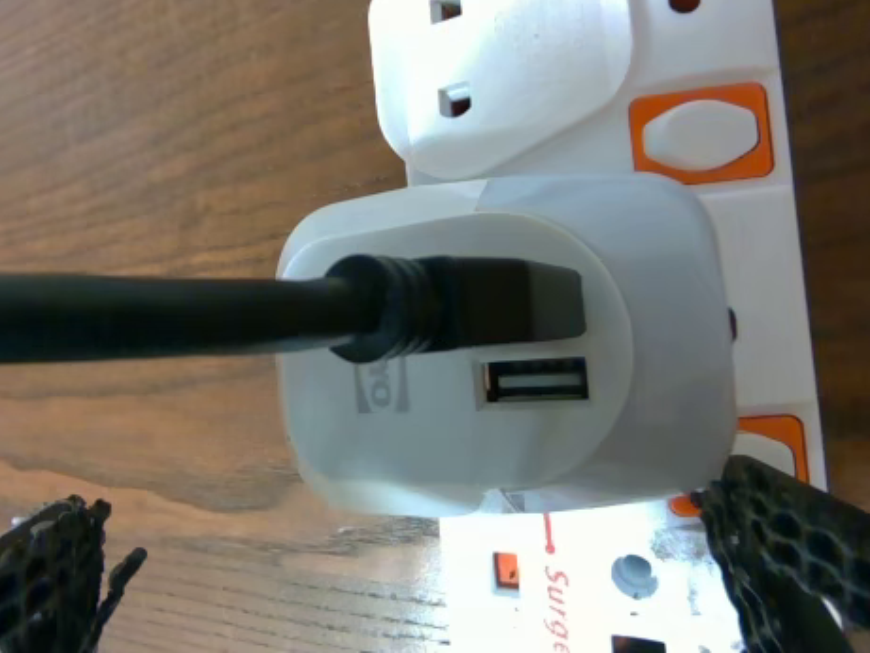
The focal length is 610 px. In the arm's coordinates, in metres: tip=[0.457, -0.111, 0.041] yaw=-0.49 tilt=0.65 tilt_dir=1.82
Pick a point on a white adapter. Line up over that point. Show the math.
White adapter: pixel (412, 433)
Where the gripper would land: (381, 535)
Gap right in the image ≈ 0.008 m
Gap up in the image ≈ 0.018 m
Image right, in the arm's axes = (cos(yaw), sin(yaw)) = (cos(-0.49), sin(-0.49)) = (0.882, -0.471)
Image up, in the arm's axes = (-sin(yaw), cos(yaw)) = (0.471, 0.882)
Move = gap right × image right + gap up × image up = 0.008 × (0.882, -0.471) + 0.018 × (0.471, 0.882) = (0.016, 0.012) m
Target = tip + move = (0.457, -0.111) + (0.016, 0.012) = (0.473, -0.099) m
Length of the move = √(0.016² + 0.012²) = 0.02000 m
Lined up already (within 0.02 m)? 0.02000 ≥ 0.02, so no
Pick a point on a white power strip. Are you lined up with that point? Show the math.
White power strip: pixel (559, 74)
Where the gripper would land: (381, 535)
Gap right in the image ≈ 0.023 m
Gap up in the image ≈ 0.076 m
Image right, in the arm's axes = (cos(yaw), sin(yaw)) = (cos(-0.49), sin(-0.49)) = (0.882, -0.471)
Image up, in the arm's axes = (-sin(yaw), cos(yaw)) = (0.471, 0.882)
Move = gap right × image right + gap up × image up = 0.023 × (0.882, -0.471) + 0.076 × (0.471, 0.882) = (0.056, 0.056) m
Target = tip + move = (0.457, -0.111) + (0.056, 0.056) = (0.513, -0.055) m
Length of the move = √(0.056² + 0.056²) = 0.079 m
Lined up (within 0.02 m)? 0.079 ≥ 0.02, so no
